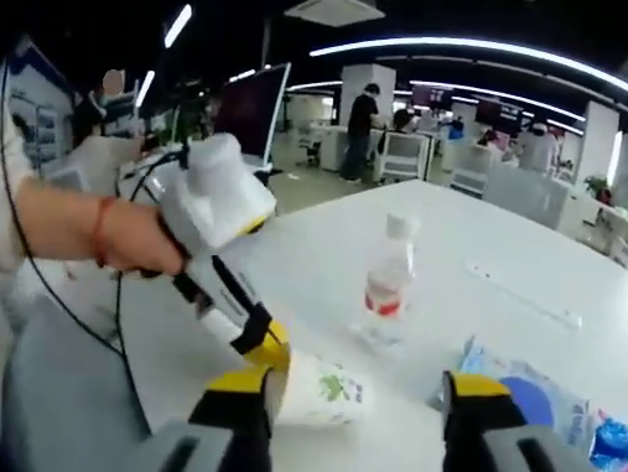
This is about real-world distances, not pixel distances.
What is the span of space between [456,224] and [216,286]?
683mm

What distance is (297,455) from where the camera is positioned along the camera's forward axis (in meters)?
0.184

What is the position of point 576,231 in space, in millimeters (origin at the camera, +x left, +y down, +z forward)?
(-2851, -147, 1748)

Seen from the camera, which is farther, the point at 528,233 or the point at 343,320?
the point at 528,233

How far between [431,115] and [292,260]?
3.542m

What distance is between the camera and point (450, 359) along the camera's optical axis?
274mm

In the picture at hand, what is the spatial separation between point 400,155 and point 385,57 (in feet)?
12.009

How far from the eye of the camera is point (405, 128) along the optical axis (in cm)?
261.5

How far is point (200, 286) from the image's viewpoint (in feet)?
0.568

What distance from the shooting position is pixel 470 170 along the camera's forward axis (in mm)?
2241

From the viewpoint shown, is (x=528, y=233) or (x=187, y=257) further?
(x=528, y=233)

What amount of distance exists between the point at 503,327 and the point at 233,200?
1.356ft

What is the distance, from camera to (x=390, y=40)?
3492 mm

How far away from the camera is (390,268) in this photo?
25.1 cm

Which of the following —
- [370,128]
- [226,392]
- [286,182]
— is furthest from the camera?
[286,182]

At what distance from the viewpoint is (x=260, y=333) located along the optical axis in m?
0.197

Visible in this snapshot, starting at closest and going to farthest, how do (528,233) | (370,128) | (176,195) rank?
1. (176,195)
2. (528,233)
3. (370,128)

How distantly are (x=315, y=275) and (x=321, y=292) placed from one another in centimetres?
4.9

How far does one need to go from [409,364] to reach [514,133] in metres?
3.361

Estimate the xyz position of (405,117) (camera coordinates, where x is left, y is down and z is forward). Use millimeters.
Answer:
(-930, -1303, 2451)

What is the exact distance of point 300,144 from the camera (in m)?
4.937

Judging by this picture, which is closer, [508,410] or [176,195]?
[508,410]

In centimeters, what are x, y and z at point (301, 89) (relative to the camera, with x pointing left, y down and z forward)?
(40.9, -344.3, 542.3)
